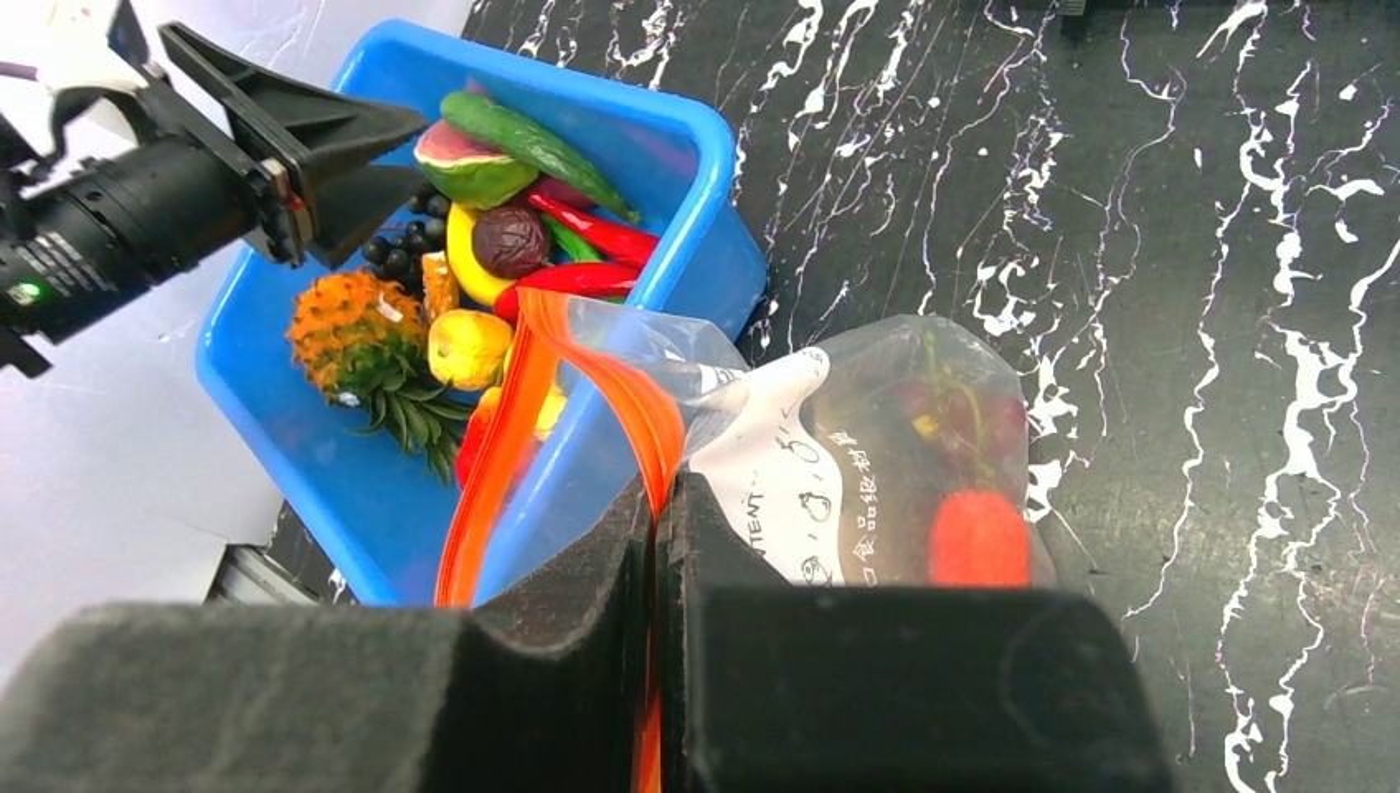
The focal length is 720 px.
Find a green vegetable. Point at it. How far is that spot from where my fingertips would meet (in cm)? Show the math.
Where the fingertips would meet: pixel (661, 486), depth ~ 14.9 cm
Green vegetable: pixel (487, 123), depth ~ 47.3 cm
Forward = object depth - fingertip depth = 47.3 - 14.9 = 32.4 cm
Right of the fingertips ~ -13.3 cm
Down from the fingertips ~ -20.3 cm
Total distance = sqrt(forward**2 + right**2 + down**2) = sqrt(32.4**2 + (-13.3)**2 + (-20.3)**2) = 40.5 cm
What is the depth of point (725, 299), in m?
0.402
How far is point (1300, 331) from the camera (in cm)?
30.4
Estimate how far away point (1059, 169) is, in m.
0.375
